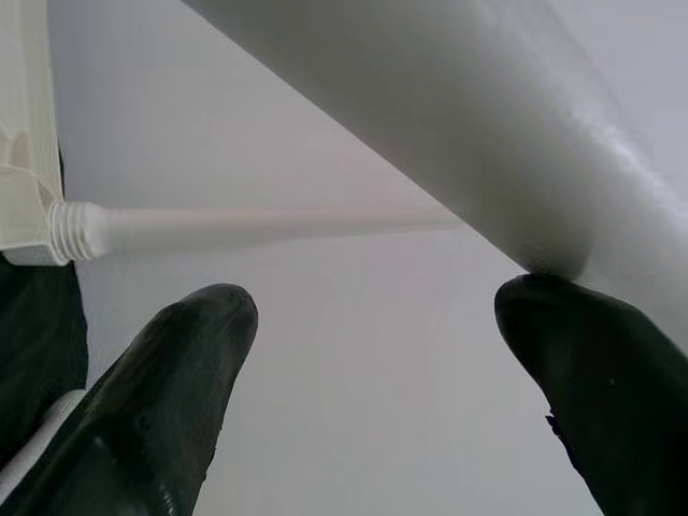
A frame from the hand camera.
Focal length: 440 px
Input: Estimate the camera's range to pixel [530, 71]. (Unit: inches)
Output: about 2.6 inches
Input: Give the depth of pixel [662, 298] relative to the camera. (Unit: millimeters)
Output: about 88 millimeters
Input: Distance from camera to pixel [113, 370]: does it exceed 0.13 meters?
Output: no
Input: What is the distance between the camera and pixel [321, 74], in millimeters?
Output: about 68 millimeters
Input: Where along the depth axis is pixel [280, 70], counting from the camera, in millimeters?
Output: about 69 millimeters
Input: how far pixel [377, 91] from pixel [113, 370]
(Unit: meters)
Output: about 0.059 meters
